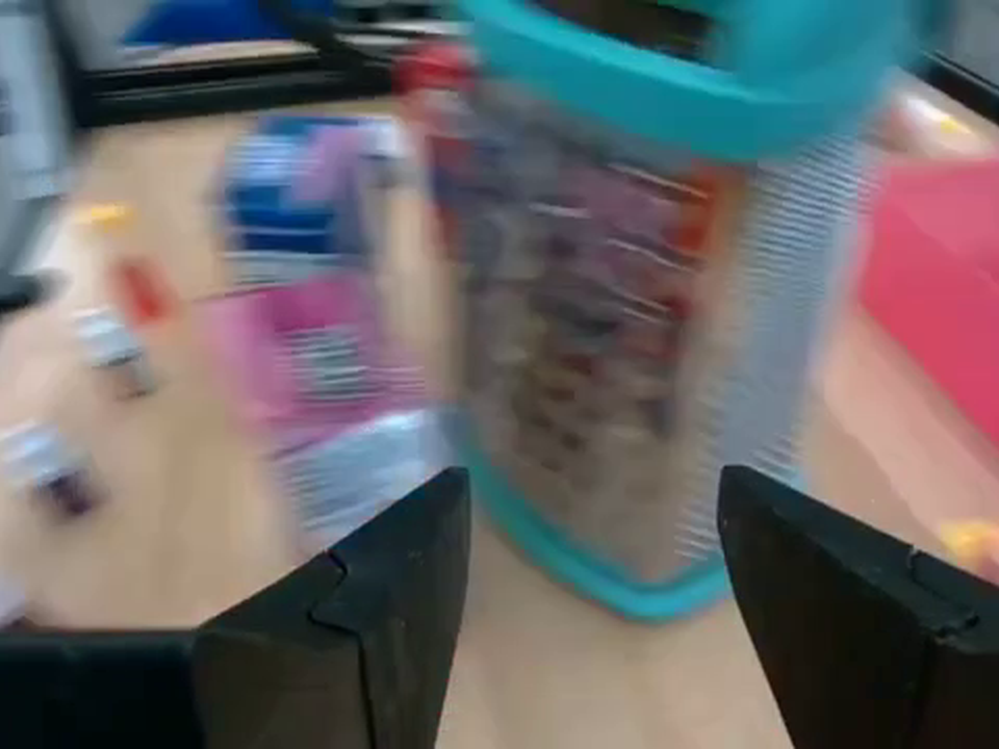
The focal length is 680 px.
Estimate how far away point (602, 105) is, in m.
0.15
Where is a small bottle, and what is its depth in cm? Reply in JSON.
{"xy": [115, 352], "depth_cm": 32.0}
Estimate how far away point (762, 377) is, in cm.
19.8
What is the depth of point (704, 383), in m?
0.19
